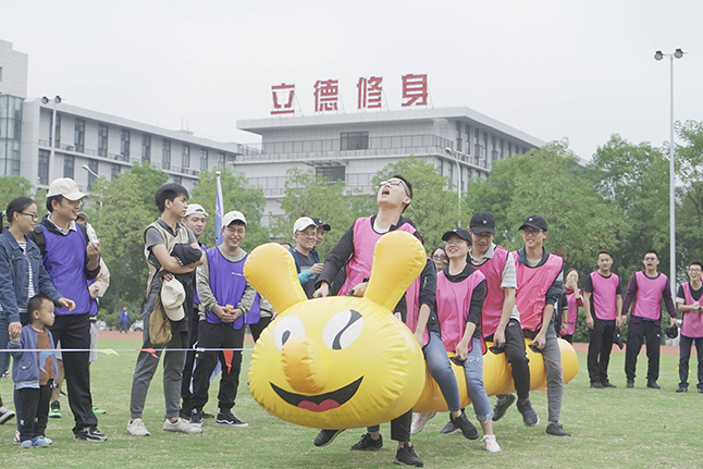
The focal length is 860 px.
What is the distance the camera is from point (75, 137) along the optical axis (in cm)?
7385

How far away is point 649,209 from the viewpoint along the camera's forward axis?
42802mm

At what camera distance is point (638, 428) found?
851cm

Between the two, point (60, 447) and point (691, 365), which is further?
point (691, 365)

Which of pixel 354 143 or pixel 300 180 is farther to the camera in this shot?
pixel 354 143

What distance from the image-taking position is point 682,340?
42.9 feet

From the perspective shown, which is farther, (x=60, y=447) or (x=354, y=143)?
(x=354, y=143)

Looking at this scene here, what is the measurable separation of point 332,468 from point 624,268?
4148cm

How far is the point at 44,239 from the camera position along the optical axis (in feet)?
23.6

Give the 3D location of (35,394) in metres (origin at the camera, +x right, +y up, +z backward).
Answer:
(-2.52, -1.27, -6.84)

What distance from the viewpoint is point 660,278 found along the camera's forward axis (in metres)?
13.5

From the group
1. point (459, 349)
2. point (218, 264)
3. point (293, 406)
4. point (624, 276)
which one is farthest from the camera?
point (624, 276)

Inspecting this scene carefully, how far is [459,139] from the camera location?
71.4 m

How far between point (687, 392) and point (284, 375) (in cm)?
874

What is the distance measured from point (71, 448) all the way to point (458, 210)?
37341 millimetres

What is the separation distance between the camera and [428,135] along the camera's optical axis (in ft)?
226

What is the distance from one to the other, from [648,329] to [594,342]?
891 millimetres

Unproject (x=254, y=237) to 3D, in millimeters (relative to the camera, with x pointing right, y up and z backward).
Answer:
(-5324, -178, -47197)

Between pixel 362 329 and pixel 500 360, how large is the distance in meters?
2.21

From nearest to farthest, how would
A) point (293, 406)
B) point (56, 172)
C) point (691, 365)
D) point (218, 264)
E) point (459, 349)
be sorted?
1. point (293, 406)
2. point (459, 349)
3. point (218, 264)
4. point (691, 365)
5. point (56, 172)

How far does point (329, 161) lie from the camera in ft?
228

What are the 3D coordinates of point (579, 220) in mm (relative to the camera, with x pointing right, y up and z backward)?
(9893, 613, -37649)

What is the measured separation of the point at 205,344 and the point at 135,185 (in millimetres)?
41684
